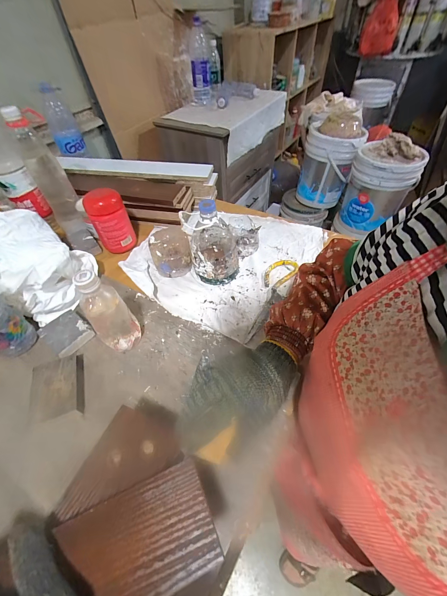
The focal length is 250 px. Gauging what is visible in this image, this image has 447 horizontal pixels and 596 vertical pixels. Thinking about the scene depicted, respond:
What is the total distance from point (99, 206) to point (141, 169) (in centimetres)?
28.0

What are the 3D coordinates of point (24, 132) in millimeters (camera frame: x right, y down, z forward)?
(-428, -355, 540)

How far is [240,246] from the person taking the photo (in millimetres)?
589

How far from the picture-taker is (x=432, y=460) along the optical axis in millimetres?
155

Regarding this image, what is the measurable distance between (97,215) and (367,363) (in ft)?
1.881

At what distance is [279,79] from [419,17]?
0.796 meters

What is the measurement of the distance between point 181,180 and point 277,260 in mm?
355

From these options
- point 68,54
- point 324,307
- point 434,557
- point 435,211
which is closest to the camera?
point 434,557

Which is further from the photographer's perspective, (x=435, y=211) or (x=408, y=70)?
(x=408, y=70)

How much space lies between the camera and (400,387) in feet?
0.616

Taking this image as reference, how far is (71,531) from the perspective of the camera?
0.760 ft

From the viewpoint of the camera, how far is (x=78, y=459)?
1.111ft

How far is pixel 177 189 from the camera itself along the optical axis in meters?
0.666

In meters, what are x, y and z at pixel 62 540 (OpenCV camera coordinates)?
(-0.146, 0.220, 0.228)

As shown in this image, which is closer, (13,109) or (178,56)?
(13,109)

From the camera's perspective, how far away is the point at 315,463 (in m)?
0.265

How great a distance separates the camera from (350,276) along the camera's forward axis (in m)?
0.327

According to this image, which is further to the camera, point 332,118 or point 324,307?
point 332,118

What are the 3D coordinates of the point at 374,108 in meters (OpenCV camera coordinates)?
(1.001, -1.258, 1.661)

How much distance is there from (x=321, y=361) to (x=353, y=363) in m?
0.046

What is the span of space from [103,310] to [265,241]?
419 millimetres

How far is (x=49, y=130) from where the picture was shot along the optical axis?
3.238ft

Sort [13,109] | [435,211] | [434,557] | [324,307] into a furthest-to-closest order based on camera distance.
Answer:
[13,109]
[324,307]
[435,211]
[434,557]
